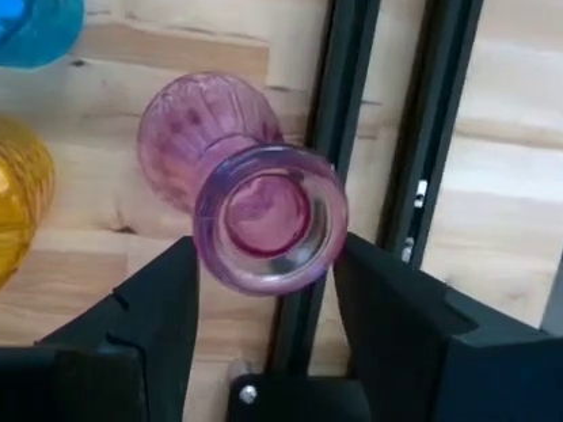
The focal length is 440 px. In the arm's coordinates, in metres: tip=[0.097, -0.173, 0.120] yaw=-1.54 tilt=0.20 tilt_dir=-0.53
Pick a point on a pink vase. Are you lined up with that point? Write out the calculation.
Pink vase: pixel (244, 192)
Spot straight below the gripper: (268, 253)
Offset right in the image: about -0.007 m
Offset up in the image: about 0.017 m
Image right, in the arm's axes = (cos(yaw), sin(yaw)) = (cos(-1.54), sin(-1.54)) = (0.031, -1.000)
Image up, in the arm's axes = (-sin(yaw), cos(yaw)) = (1.000, 0.031)
Move = offset right * image right + offset up * image up = -0.007 * (0.031, -1.000) + 0.017 * (1.000, 0.031) = (0.017, 0.008) m
Target = tip + move = (0.097, -0.173) + (0.017, 0.008) = (0.114, -0.165) m
Distance to move = sqrt(0.017^2 + 0.008^2) = 0.019 m
Lined up (within 0.02 m)? 0.019 < 0.02, so yes
